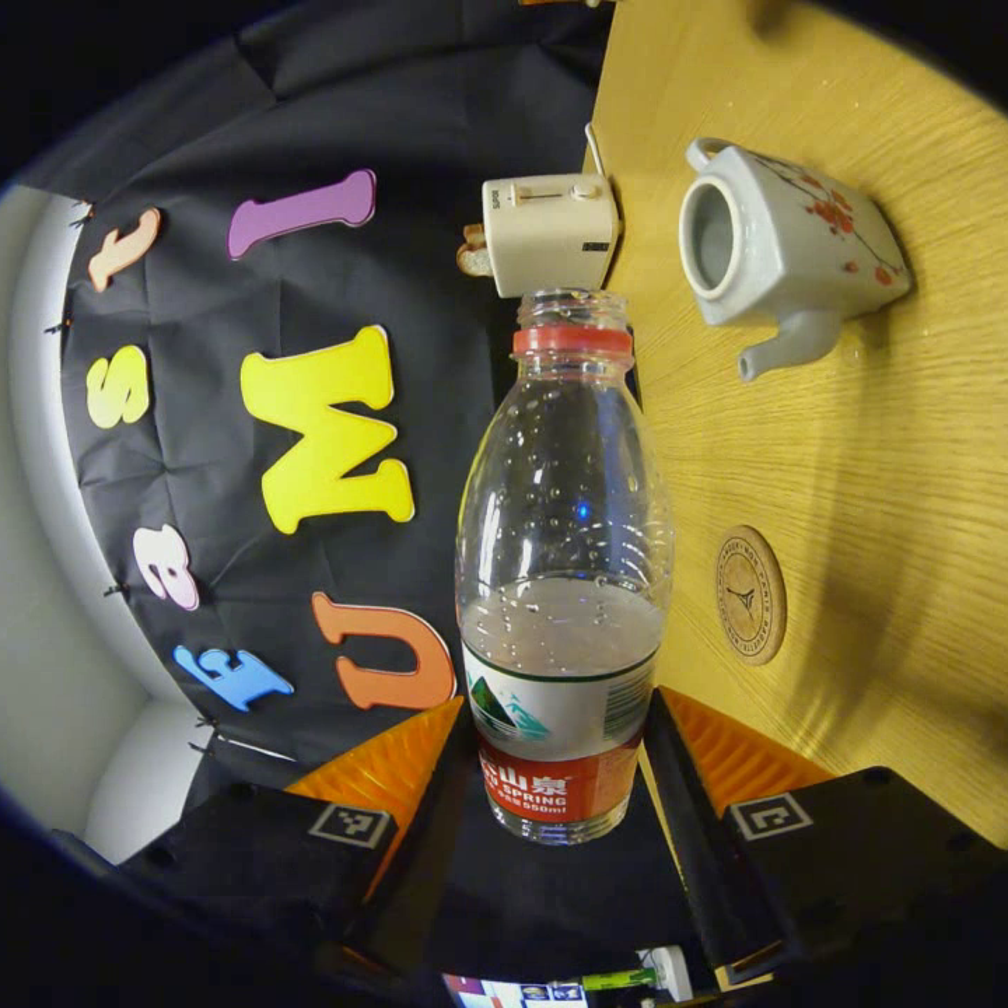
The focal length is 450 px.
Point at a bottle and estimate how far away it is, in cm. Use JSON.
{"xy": [563, 534], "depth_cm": 9.7}
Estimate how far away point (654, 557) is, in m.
0.105
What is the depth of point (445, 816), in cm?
8.2
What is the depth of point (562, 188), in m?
0.345
